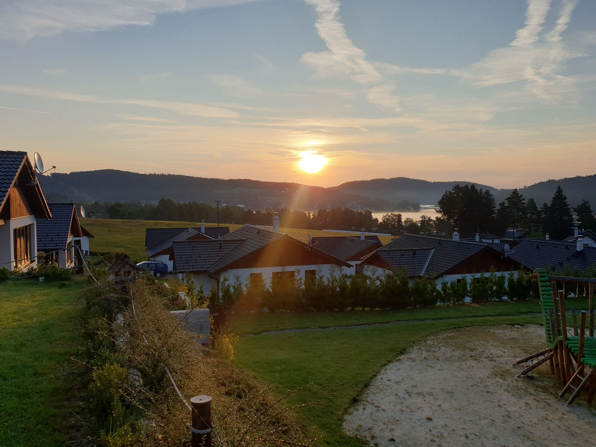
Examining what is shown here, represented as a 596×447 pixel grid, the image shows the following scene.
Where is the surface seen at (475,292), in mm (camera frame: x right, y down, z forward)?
(8034, 3139, 18359)

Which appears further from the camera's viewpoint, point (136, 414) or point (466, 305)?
point (466, 305)

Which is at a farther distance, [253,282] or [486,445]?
[253,282]

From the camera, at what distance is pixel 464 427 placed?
20.7 ft

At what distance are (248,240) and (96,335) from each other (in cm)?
1570

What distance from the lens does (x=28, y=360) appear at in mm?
6270

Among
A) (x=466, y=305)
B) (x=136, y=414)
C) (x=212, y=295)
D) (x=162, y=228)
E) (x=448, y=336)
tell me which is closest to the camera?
(x=136, y=414)

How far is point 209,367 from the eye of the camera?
259 inches

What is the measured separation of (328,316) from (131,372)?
9862mm

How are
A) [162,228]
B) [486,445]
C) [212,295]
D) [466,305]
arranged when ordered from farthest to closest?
[162,228] → [466,305] → [212,295] → [486,445]

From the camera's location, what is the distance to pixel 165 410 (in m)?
4.18

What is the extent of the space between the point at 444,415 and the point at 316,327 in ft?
21.2

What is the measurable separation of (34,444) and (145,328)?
6.24ft

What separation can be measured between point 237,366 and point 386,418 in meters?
3.16

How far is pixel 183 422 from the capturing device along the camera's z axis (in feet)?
12.7

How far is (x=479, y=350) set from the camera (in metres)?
10.3

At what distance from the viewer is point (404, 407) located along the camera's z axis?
6973 mm

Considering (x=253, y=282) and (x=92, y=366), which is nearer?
(x=92, y=366)

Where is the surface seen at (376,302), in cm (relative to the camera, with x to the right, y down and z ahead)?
(318, 320, 1644)

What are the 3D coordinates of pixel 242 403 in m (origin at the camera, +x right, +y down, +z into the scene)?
(-0.71, 2.33, 5.26)

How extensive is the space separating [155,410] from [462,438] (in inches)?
174

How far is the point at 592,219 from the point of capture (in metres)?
78.5

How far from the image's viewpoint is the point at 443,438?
5961mm
